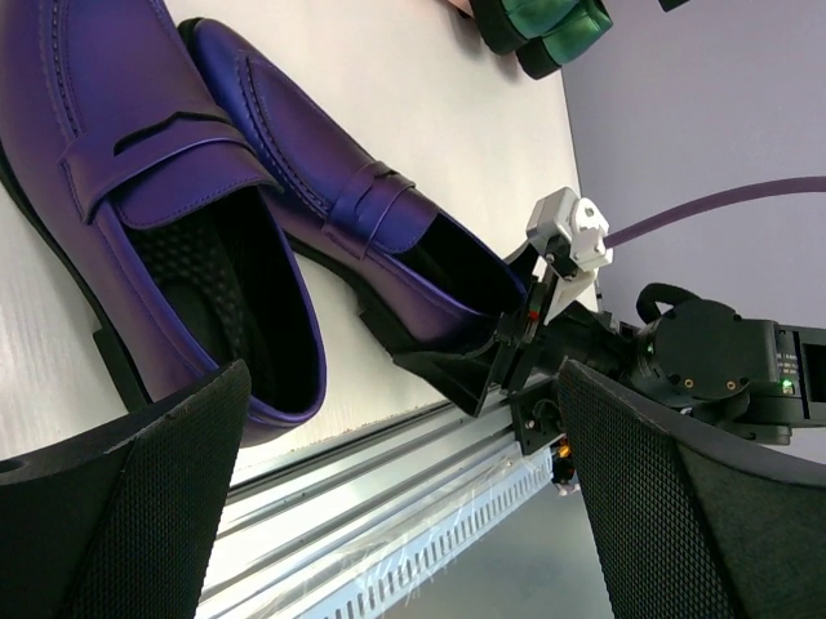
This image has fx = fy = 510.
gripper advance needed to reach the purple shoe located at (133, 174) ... 4.2 in
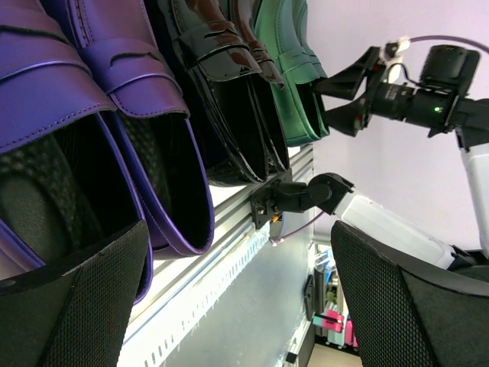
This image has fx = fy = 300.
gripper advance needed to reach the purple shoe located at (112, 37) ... 4.6 in
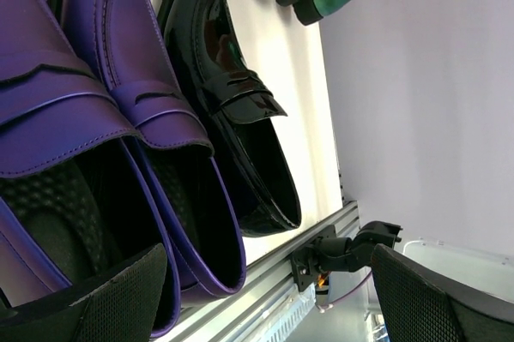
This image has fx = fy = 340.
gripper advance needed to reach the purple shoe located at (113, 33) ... 6.3 in
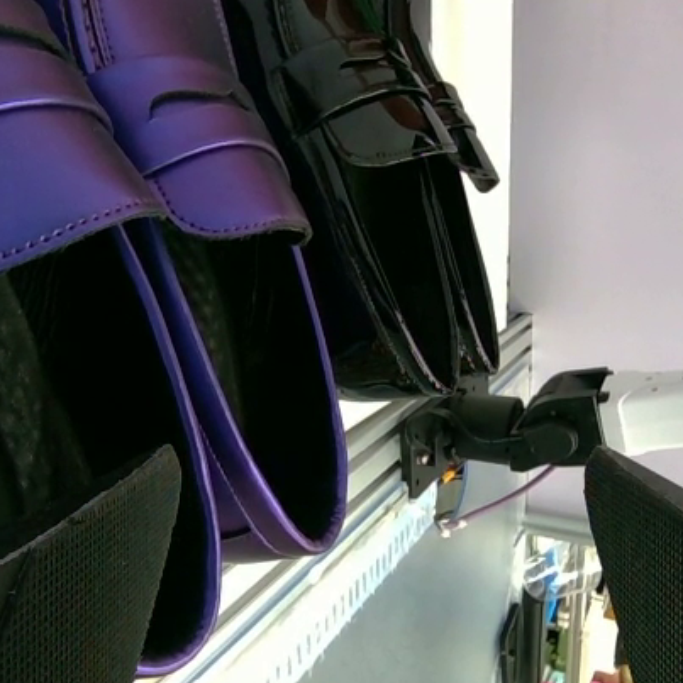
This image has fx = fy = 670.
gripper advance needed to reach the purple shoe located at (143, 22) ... 4.7 in
